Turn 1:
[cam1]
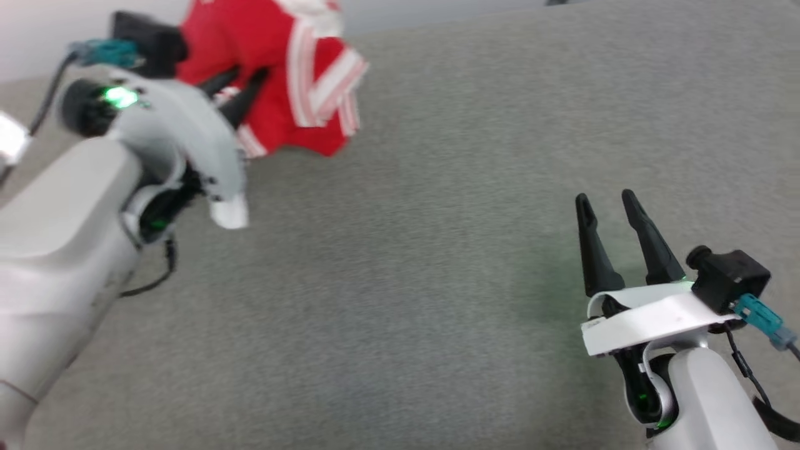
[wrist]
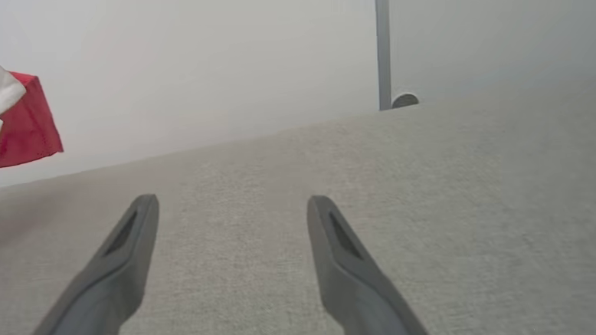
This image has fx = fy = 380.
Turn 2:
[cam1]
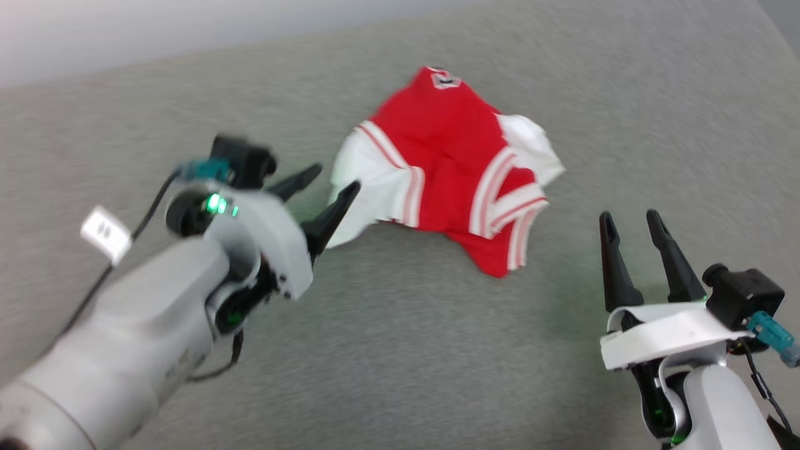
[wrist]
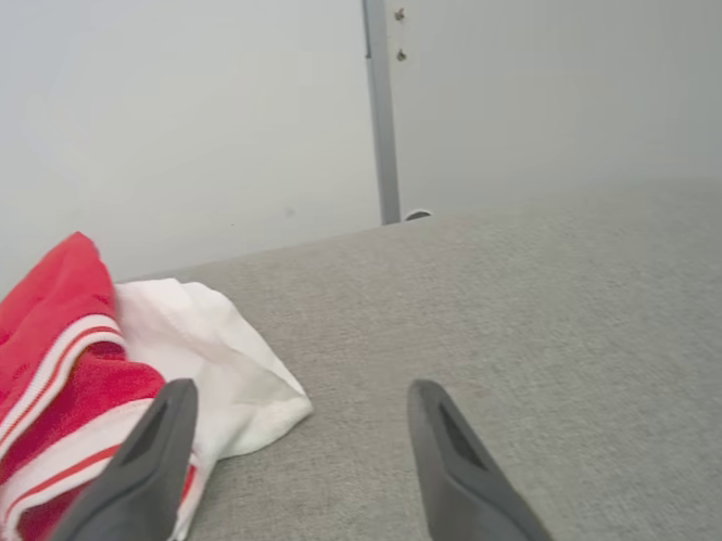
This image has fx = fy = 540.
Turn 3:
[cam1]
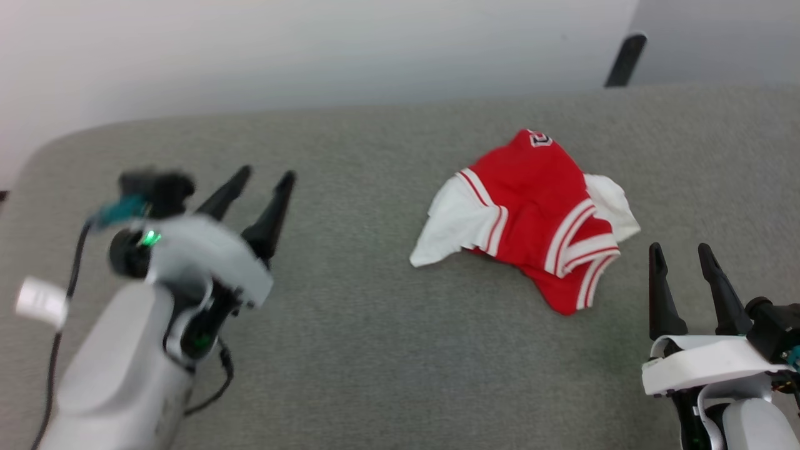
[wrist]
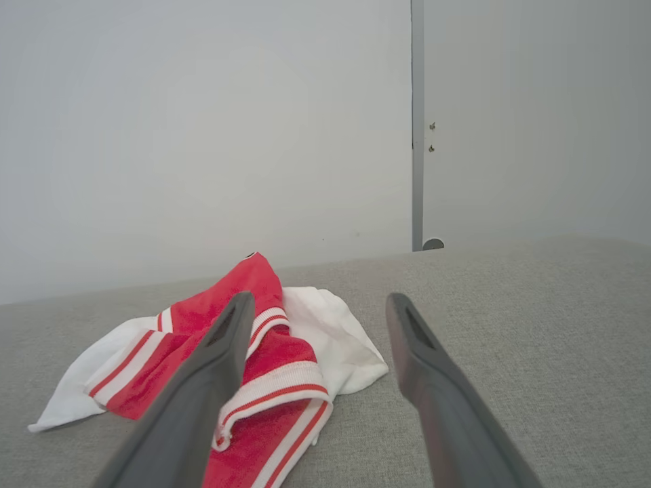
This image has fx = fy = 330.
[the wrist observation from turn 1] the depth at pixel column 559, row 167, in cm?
The depth is 27.6 cm.
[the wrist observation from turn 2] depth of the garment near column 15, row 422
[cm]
The camera is 16.5 cm from the garment near column 15, row 422.
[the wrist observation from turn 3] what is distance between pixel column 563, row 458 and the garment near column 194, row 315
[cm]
They're about 26.2 cm apart.
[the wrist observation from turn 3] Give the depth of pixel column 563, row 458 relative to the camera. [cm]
I'd say 18.4 cm.
